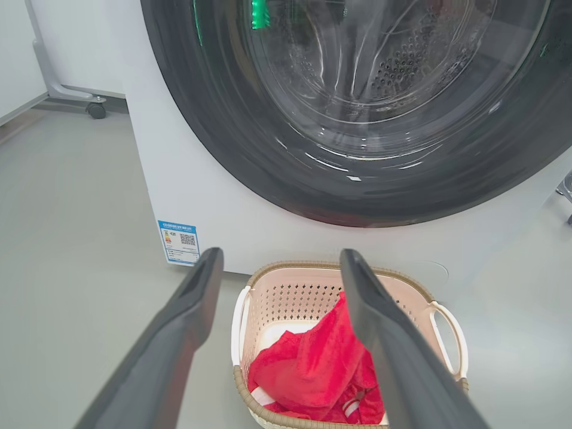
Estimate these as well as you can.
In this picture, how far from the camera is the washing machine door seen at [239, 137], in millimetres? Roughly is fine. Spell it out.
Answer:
three hundred forty-seven millimetres
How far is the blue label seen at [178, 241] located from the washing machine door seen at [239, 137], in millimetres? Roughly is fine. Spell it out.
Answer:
two hundred fifty-seven millimetres
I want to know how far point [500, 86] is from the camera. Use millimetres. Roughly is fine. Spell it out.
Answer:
three hundred fourteen millimetres
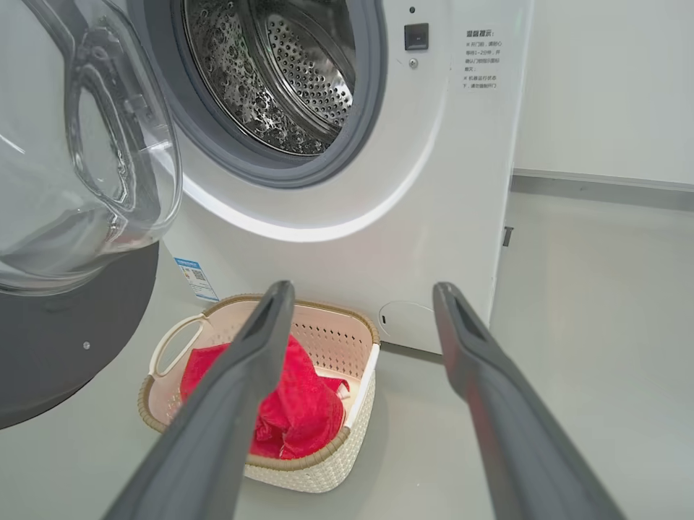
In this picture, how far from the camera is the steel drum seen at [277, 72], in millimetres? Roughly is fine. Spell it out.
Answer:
seven hundred thirteen millimetres
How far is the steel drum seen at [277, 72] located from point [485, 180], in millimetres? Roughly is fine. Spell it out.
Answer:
five hundred forty-seven millimetres
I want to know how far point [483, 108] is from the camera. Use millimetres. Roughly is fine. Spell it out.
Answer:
three hundred eleven millimetres
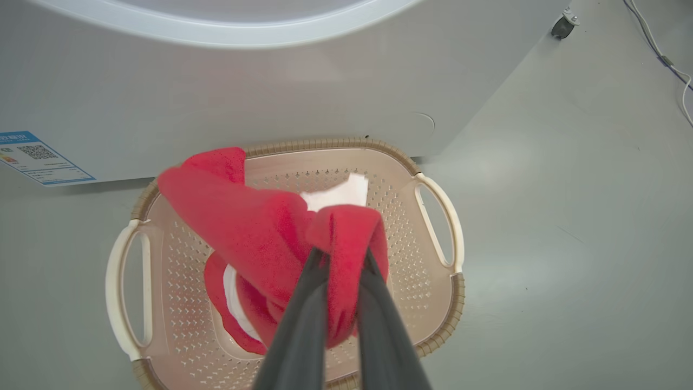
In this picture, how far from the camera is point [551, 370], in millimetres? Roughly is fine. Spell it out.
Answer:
three hundred sixty-three millimetres
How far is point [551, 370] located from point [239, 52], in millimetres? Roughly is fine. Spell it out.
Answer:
five hundred fifty millimetres
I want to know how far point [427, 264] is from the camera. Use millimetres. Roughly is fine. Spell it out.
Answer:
two hundred fifty-eight millimetres
